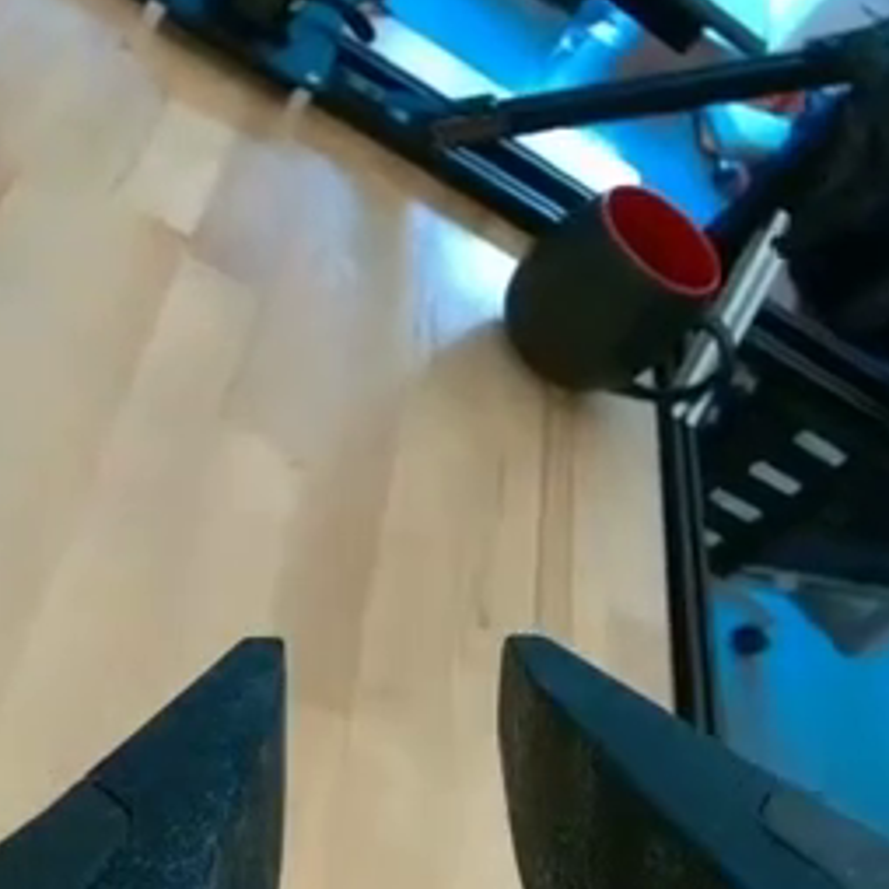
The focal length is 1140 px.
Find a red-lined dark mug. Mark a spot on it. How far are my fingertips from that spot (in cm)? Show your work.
Where the fingertips would meet: pixel (388, 679), depth ≈ 11.0 cm
Red-lined dark mug: pixel (617, 278), depth ≈ 63.6 cm
Forward = object depth - fingertip depth = 63.6 - 11.0 = 52.6 cm
Right of the fingertips ≈ 17.8 cm
Down from the fingertips ≈ -13.3 cm
Total distance = √(forward² + right² + down²) = √(52.6² + 17.8² + (-13.3)²) = 57.1 cm
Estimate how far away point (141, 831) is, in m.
0.067
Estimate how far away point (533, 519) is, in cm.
63.0
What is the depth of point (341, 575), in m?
0.537
